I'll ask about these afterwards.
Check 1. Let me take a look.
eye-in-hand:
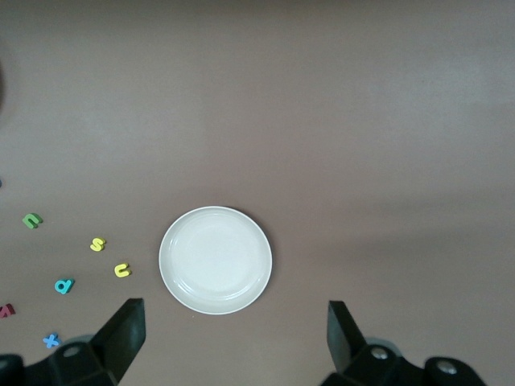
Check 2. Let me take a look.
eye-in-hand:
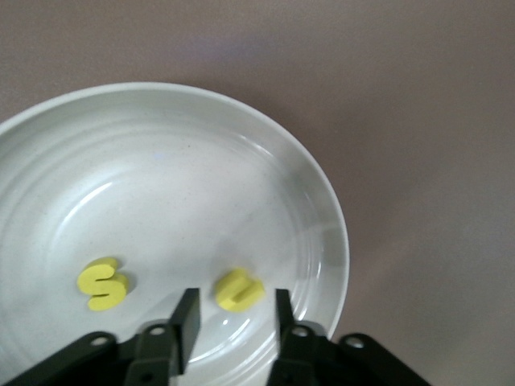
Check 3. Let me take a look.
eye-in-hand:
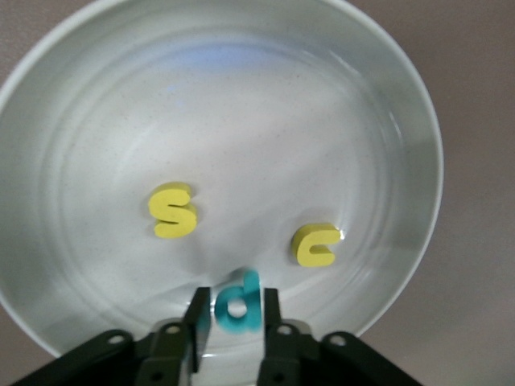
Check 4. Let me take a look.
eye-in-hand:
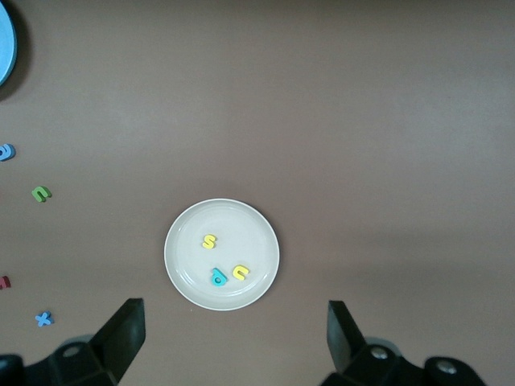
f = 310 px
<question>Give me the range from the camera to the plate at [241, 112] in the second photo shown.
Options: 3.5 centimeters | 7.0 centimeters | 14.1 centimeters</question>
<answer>14.1 centimeters</answer>
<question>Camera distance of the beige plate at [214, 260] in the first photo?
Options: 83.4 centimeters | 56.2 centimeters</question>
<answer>56.2 centimeters</answer>
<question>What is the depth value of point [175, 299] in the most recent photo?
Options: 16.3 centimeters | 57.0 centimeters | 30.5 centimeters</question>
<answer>57.0 centimeters</answer>
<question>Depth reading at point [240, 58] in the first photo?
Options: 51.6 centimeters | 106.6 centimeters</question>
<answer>51.6 centimeters</answer>
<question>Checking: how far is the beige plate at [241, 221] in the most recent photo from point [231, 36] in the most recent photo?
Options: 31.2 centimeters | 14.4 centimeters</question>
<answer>31.2 centimeters</answer>
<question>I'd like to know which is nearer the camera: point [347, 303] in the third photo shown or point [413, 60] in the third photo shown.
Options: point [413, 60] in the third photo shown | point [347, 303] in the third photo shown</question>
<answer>point [413, 60] in the third photo shown</answer>
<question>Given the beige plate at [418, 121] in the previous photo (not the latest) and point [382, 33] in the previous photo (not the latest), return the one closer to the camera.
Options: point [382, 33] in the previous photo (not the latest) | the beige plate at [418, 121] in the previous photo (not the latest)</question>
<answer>point [382, 33] in the previous photo (not the latest)</answer>
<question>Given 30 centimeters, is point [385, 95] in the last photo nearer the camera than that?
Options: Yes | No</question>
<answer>No</answer>
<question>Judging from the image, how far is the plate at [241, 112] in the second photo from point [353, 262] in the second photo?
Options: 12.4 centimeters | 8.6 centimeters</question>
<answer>12.4 centimeters</answer>
